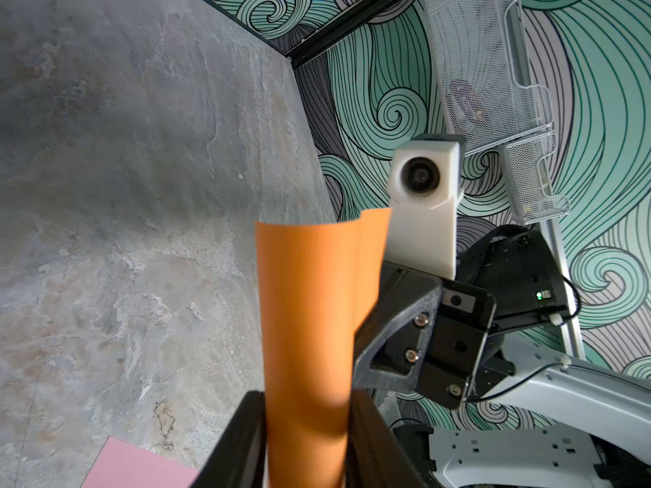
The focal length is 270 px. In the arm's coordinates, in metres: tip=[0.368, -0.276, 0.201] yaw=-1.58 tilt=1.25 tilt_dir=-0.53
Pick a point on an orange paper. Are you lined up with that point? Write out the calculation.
Orange paper: at (309, 422)
Spot straight below the gripper: (73, 406)
Gap right in the picture ≈ -0.018 m, after correcting for the viewing angle (in raw pixels, the point is right of the landing spot)
Gap up in the picture ≈ -0.005 m
Picture right, in the arm's axes = (cos(yaw), sin(yaw)) = (cos(-1.58), sin(-1.58)) = (-0.009, -1.000)
Picture up, in the arm's axes = (-sin(yaw), cos(yaw)) = (1.000, -0.009)
Move = gap right × picture right + gap up × picture up = -0.018 × (-0.009, -1.000) + (-0.005) × (1.000, -0.009) = (-0.005, 0.018) m
Goal = tip + move = (0.368, -0.276) + (-0.005, 0.018) = (0.363, -0.258) m
Length of the move = √((-0.005)² + 0.018²) = 0.019 m
Lined up (within 0.02 m)? 0.019 < 0.02, so yes
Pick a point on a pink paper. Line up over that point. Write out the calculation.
Pink paper: at (128, 466)
Spot straight below the gripper: (73, 406)
Gap right in the picture ≈ 0.050 m
Gap up in the picture ≈ -0.039 m
Picture right, in the arm's axes = (cos(yaw), sin(yaw)) = (cos(-1.58), sin(-1.58)) = (-0.009, -1.000)
Picture up, in the arm's axes = (-sin(yaw), cos(yaw)) = (1.000, -0.009)
Move = gap right × picture right + gap up × picture up = 0.050 × (-0.009, -1.000) + (-0.039) × (1.000, -0.009) = (-0.039, -0.050) m
Goal = tip + move = (0.368, -0.276) + (-0.039, -0.050) = (0.329, -0.326) m
Length of the move = √((-0.039)² + (-0.050)²) = 0.063 m
Already lined up (within 0.02 m)? 0.063 ≥ 0.02, so no
